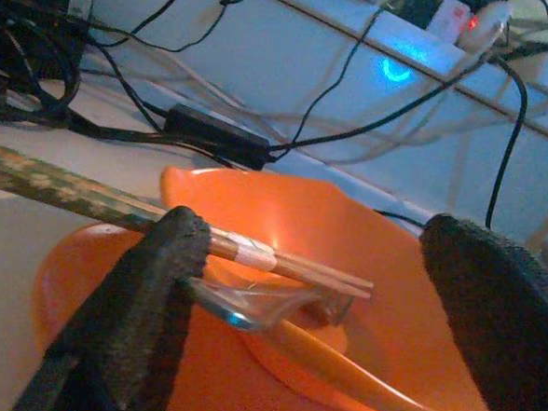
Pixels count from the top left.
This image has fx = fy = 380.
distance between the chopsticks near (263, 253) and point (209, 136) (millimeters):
335
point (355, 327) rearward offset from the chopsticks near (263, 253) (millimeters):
82
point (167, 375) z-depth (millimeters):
70
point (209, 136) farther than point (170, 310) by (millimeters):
382
